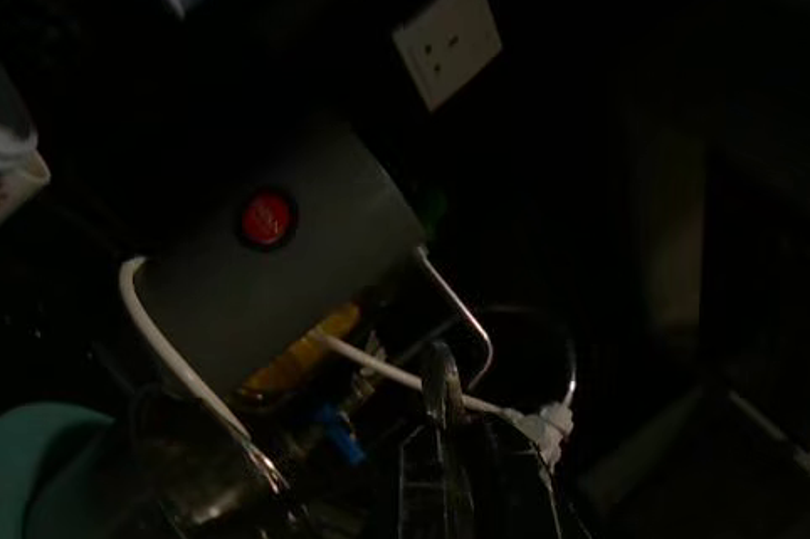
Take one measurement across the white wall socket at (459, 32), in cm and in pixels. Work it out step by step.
Physical size ~ 8.0 cm
Edges: (411, 74), (489, 7)
Size in pixels = sqrt((489 - 411)**2 + (74 - 7)**2) = 103 px
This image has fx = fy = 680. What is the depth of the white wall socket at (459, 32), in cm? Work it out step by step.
Distance from the camera = focal length * physical size / size in pixels = 680 * 8.0 / 103 = 52.8 cm
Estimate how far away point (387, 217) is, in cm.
48.0
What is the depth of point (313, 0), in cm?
49.2
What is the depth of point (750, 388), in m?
0.994
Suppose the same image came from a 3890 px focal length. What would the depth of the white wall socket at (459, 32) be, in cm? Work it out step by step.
Distance from the camera = focal length * physical size / size in pixels = 3890 * 8.0 / 103 = 302.1 cm
